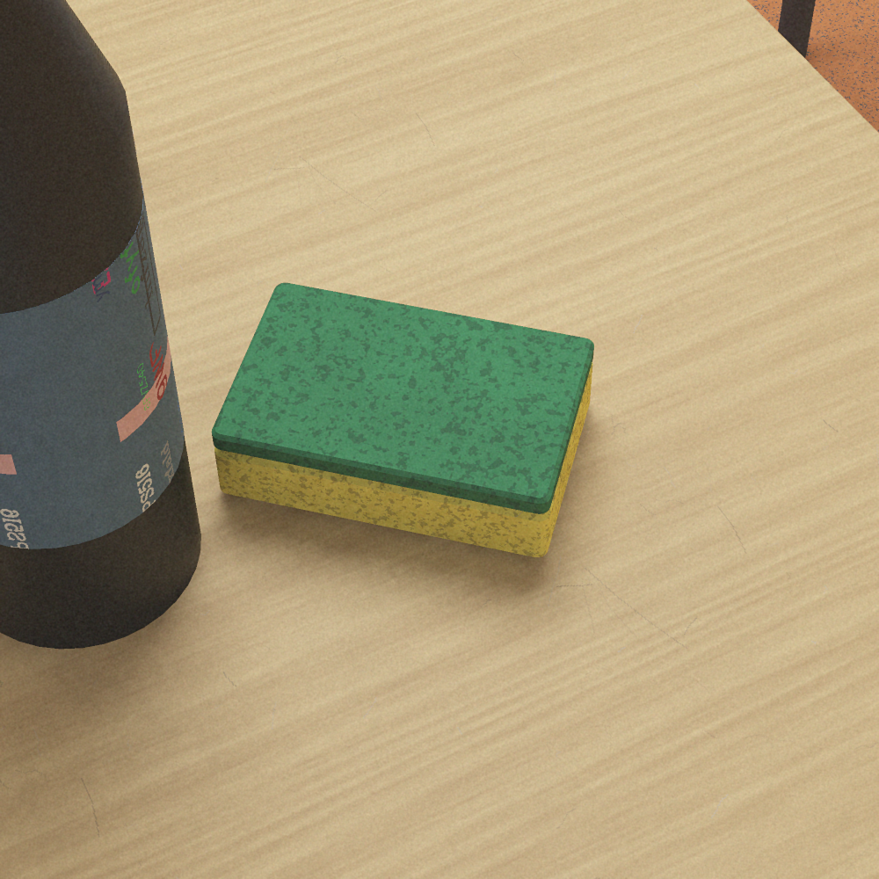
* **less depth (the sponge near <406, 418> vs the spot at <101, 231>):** The spot at <101, 231>.
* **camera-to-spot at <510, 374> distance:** 19.1 in.
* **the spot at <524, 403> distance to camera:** 18.8 in.
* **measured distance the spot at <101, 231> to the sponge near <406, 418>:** 4.8 in.
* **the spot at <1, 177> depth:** 13.9 in.
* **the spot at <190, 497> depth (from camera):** 18.2 in.
